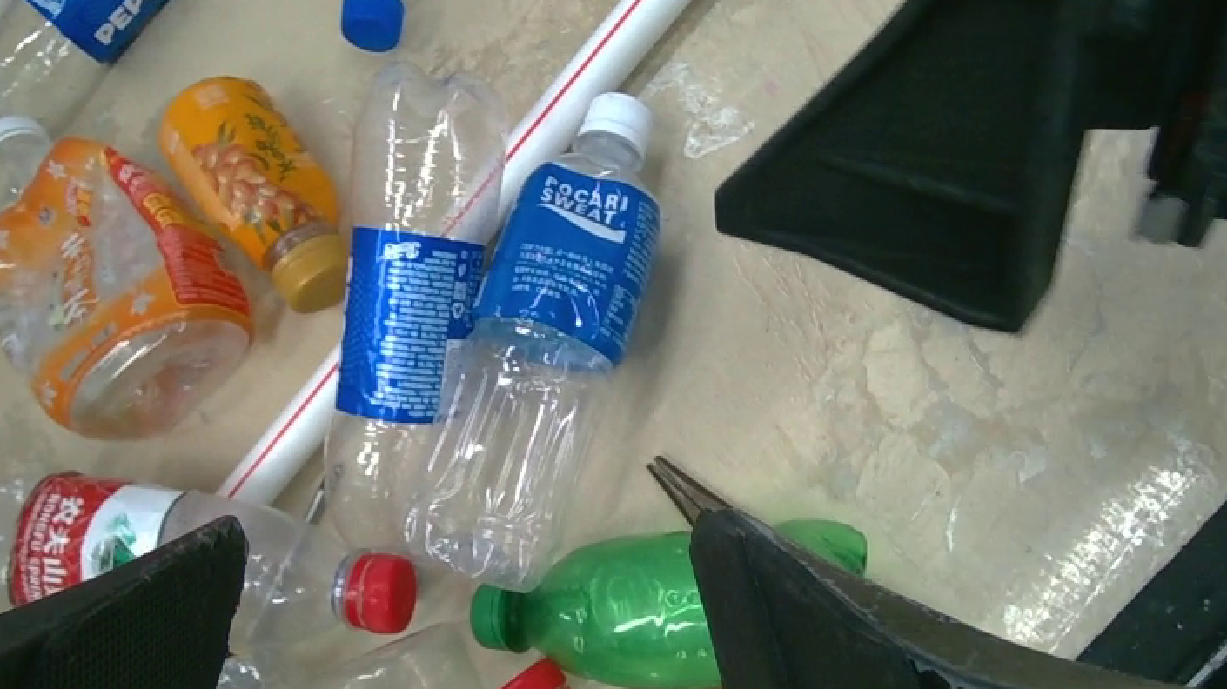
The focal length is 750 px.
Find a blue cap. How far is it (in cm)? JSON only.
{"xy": [373, 11], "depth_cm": 36.2}
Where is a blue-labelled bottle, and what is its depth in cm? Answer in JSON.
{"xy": [578, 239], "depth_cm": 29.6}
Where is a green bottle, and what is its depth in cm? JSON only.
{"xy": [610, 616], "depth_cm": 28.4}
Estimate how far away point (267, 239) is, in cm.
35.5
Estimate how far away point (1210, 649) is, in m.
0.270
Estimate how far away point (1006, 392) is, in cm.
29.9
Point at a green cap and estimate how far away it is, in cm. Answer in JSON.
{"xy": [496, 602], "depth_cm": 32.1}
